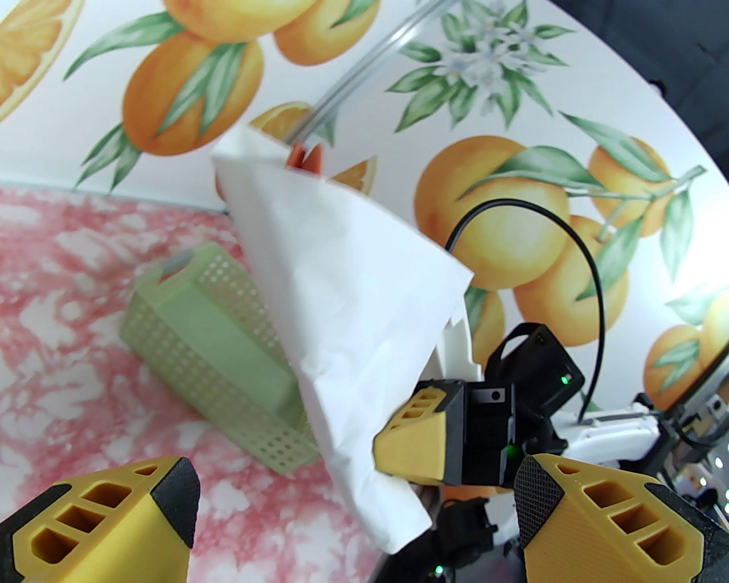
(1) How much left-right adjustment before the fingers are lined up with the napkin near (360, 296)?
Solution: 1.0 centimetres right.
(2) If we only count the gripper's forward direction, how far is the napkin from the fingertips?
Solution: 6.7 centimetres.
